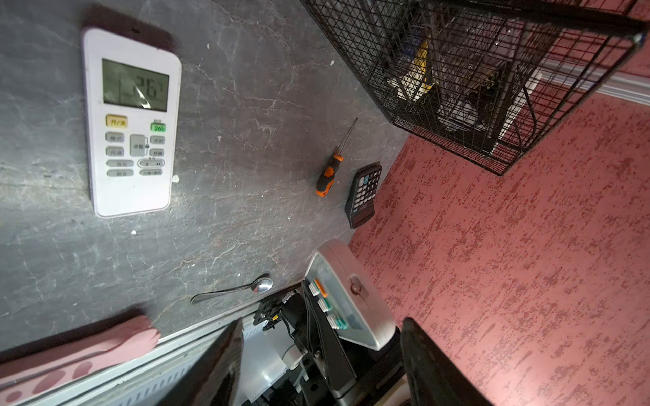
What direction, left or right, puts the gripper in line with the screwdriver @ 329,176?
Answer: right
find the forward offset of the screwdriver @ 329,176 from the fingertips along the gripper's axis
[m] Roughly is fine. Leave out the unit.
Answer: 0.34
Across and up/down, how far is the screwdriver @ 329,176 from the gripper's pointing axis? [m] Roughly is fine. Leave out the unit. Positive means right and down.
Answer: 0.02, 0.06
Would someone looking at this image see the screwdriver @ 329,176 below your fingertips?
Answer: no
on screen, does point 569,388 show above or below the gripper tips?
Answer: below
